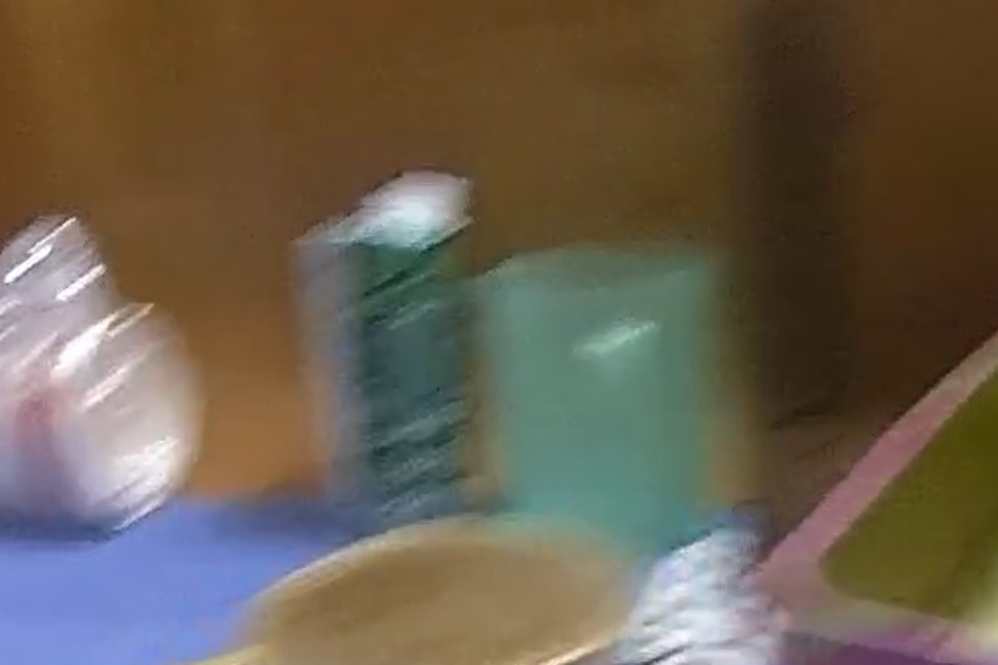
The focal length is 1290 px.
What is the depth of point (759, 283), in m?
0.49
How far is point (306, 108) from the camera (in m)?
0.55
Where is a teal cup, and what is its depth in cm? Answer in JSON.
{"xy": [597, 341], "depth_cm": 41.1}
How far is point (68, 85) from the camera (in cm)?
57.6
